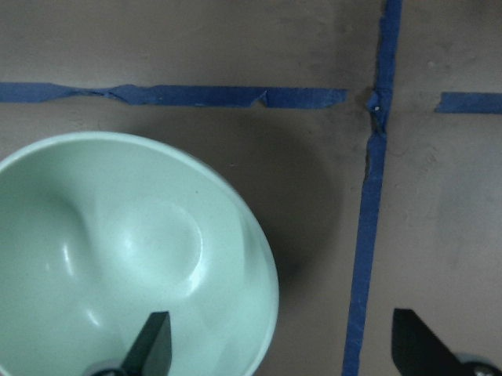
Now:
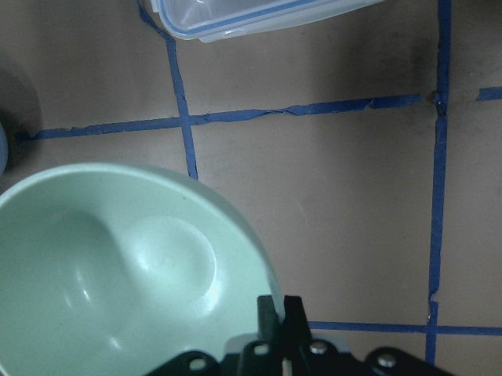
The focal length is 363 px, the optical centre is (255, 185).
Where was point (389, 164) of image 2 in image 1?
[288, 206]
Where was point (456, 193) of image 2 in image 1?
[392, 262]
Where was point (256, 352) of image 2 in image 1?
on the gripper
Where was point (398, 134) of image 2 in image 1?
[305, 156]
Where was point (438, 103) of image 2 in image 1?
[375, 109]
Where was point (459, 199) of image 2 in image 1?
[394, 272]
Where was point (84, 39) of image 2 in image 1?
out of view
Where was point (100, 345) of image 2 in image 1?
out of view
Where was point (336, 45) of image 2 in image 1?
out of view
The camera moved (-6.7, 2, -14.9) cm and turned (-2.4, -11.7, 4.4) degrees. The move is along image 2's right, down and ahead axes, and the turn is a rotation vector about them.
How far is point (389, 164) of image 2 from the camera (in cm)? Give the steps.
Match in image 1: (288, 206)
Lens distortion: small
With the camera's turn undone = (288, 206) rotated by (2.4, 11.7, -4.4) degrees = (366, 186)
Shift in x = 366 - 389 = -23 px
Pixels from centre = 366 - 255 = 111 px
Depth = (focal length * move right - pixels from centre * move ahead) / shift = (363 * (-6.7) - 111 * (-14.9)) / (-23) = (-2432.1 - (-1653.9)) / (-23) = -778.2 / (-23) = 33.8 cm
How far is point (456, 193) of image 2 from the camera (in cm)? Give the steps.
Match in image 1: (392, 262)
Lens distortion: small
With the camera's turn undone = (392, 262) rotated by (2.4, 11.7, -4.4) degrees = (489, 239)
Shift in y = 239 - 193 = 46 px
Pixels from centre = 239 - 185 = 54 px
Depth = (focal length * move down - pixels from centre * move ahead) / shift = (363 * 2 - 54 * (-14.9)) / 46 = (726 - (-804.6)) / 46 = 1530.6 / 46 = 33.3 cm
